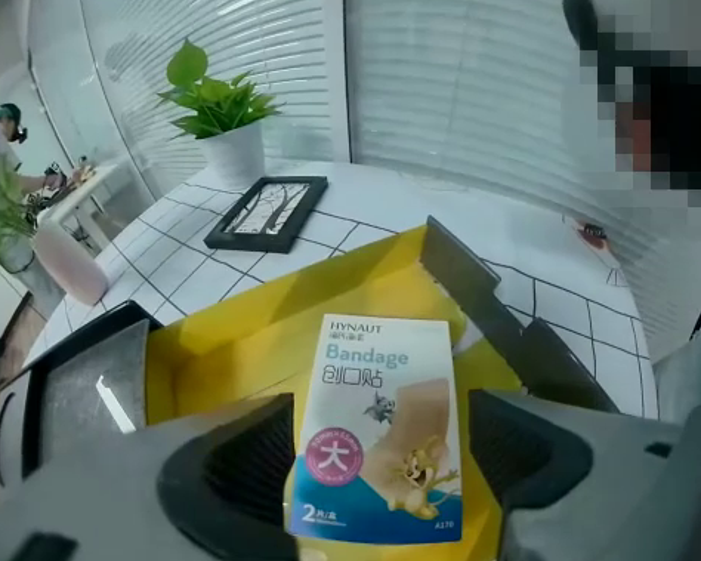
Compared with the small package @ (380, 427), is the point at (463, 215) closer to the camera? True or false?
false
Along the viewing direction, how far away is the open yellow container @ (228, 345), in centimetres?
17.1cm from the camera.
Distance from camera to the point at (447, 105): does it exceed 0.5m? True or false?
false
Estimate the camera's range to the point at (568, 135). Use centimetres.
Close to 19.4cm.
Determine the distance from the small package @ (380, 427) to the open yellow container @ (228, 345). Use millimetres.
About 134mm apart.
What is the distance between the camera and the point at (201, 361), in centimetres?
The camera is 16.3cm from the point at (201, 361).
